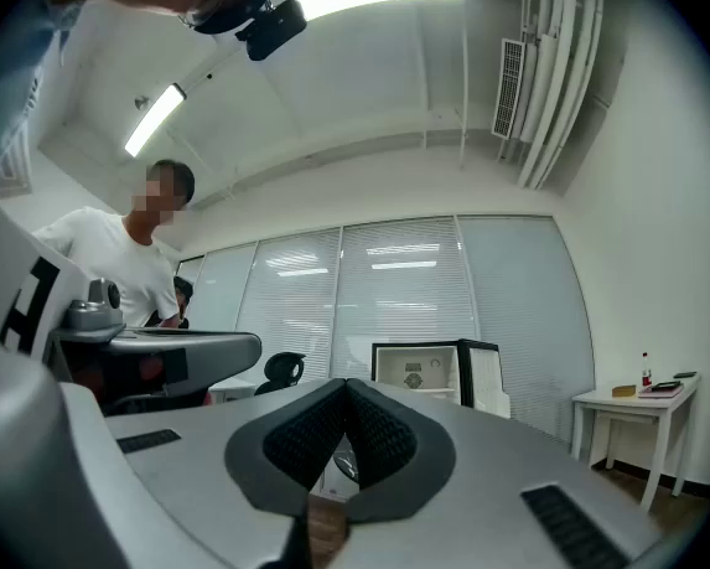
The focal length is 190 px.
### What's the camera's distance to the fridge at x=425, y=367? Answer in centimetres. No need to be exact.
98 centimetres

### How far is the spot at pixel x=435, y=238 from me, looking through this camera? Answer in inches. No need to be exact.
63 inches

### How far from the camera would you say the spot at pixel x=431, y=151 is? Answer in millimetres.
2015 millimetres

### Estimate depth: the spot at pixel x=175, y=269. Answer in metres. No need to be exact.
2.67 metres

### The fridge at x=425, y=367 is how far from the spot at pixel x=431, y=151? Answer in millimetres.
2451 millimetres

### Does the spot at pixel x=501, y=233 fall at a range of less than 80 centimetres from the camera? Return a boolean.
False

